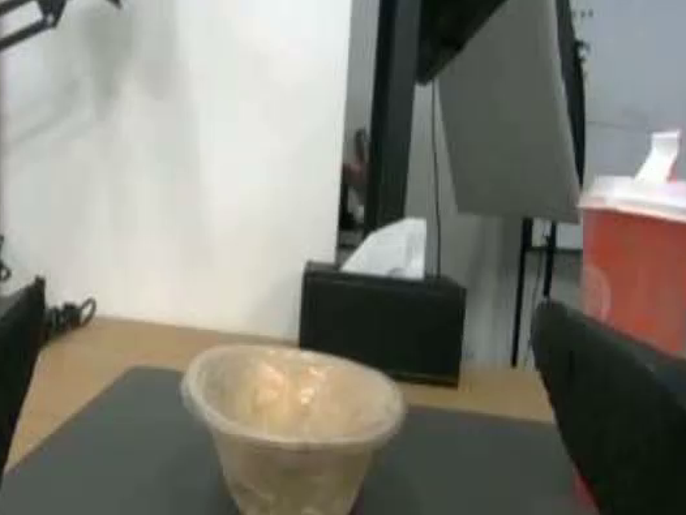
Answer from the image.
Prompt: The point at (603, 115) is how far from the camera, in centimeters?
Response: Approximately 272.3 centimeters.

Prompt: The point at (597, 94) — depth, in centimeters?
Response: I'd say 271.2 centimeters.

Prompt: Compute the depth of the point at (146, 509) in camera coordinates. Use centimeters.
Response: It's 41.4 centimeters away.

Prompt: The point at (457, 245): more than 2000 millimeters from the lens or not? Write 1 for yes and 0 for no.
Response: 1

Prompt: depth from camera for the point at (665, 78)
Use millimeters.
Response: Roughly 2704 millimeters.

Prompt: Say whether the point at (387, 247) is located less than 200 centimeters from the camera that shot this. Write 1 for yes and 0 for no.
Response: 1

